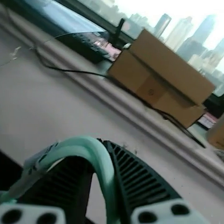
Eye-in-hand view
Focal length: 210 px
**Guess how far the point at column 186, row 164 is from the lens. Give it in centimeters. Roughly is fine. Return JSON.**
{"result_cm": 36}

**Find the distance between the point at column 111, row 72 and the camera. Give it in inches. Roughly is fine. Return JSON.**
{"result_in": 13}

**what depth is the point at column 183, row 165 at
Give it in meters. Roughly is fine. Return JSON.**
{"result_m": 0.36}

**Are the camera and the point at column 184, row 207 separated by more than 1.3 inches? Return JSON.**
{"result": true}

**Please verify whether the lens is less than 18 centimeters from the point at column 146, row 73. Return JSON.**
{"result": false}

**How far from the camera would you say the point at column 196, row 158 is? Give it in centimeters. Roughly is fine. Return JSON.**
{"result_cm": 34}

